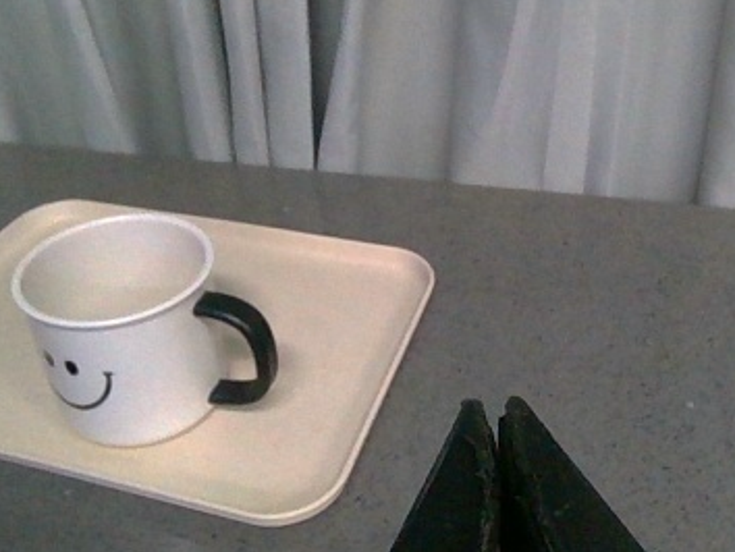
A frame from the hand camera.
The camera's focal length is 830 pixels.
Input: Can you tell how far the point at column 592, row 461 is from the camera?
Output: approx. 41.0 centimeters
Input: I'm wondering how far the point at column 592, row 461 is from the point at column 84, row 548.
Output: approx. 24.2 centimeters
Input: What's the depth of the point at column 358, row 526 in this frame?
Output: approx. 38.7 centimeters
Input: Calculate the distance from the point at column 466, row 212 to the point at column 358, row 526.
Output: approx. 30.2 centimeters
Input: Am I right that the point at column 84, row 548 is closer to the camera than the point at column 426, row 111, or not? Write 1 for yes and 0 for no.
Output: 1
